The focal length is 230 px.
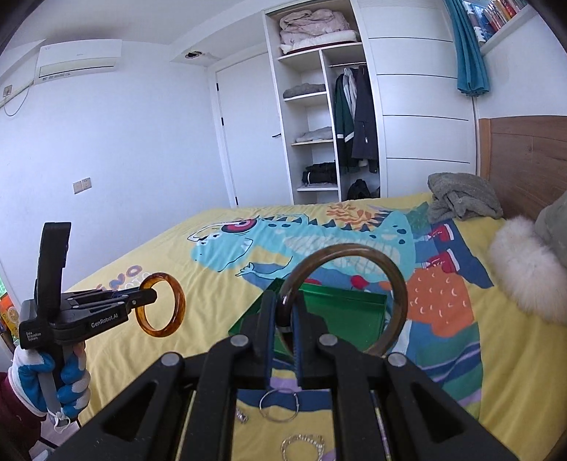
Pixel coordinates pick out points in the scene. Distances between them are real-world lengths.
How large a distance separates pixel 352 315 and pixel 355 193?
4.757 feet

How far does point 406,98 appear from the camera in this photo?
1135 mm

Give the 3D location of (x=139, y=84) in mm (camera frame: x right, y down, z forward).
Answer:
(-1375, -1410, 1483)

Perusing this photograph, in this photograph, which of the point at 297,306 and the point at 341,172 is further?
the point at 341,172

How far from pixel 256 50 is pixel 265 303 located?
2.718m

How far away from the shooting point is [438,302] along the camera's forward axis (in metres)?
0.393

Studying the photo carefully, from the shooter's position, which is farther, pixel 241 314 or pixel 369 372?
pixel 241 314

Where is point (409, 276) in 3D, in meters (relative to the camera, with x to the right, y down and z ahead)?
(0.346, 0.123, 0.538)

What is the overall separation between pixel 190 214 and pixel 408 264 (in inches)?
87.64

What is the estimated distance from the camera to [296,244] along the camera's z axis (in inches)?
32.96

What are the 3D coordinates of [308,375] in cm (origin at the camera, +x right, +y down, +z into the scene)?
(0.8, 4.9, 6.4)

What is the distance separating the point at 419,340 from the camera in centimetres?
33.6

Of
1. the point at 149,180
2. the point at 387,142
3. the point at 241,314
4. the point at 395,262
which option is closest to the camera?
the point at 241,314

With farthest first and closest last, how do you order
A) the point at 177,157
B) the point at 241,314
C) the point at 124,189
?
1. the point at 177,157
2. the point at 124,189
3. the point at 241,314

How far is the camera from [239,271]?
718 mm

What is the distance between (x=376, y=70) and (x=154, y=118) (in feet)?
6.464

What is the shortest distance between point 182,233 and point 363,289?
1.036 meters

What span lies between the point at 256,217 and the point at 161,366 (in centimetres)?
116.9

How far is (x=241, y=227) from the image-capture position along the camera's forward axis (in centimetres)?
111.4

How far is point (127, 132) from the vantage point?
1508 millimetres

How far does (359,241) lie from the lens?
30.68 inches

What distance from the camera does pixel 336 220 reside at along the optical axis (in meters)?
1.011
